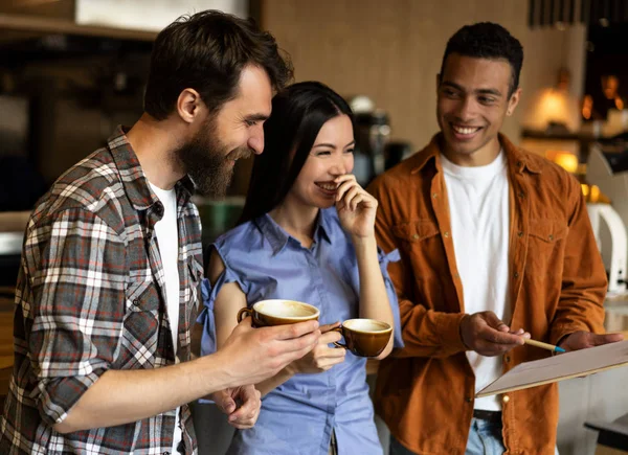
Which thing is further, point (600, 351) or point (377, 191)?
point (377, 191)

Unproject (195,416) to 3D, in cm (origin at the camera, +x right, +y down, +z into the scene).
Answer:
(-34, 54, 224)

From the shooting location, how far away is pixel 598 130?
1004 centimetres

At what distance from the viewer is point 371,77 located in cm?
631

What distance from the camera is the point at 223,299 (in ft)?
6.13

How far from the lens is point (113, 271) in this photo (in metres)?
1.33

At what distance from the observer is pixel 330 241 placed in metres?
2.05

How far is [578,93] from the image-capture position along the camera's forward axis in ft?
39.0

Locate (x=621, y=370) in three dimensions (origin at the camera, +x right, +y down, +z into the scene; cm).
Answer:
(110, 51, 280)

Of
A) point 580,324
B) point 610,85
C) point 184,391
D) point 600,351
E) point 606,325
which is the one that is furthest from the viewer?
point 610,85

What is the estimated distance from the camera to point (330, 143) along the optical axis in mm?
1961

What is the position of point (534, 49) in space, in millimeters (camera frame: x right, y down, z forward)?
(3176, -2565, 11289)

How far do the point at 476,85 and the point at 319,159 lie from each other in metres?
0.54

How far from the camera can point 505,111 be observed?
2.25 meters

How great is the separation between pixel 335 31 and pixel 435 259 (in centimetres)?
420

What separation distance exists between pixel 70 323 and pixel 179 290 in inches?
12.7

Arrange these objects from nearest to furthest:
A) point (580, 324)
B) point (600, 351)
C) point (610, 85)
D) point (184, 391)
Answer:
point (184, 391) → point (600, 351) → point (580, 324) → point (610, 85)

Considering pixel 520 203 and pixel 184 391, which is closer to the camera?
pixel 184 391

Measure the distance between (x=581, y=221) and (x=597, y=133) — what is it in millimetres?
8291

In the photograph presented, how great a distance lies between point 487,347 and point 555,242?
1.43ft

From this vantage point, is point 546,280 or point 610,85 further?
point 610,85

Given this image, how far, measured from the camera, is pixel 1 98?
483cm

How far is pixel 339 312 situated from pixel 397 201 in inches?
17.5
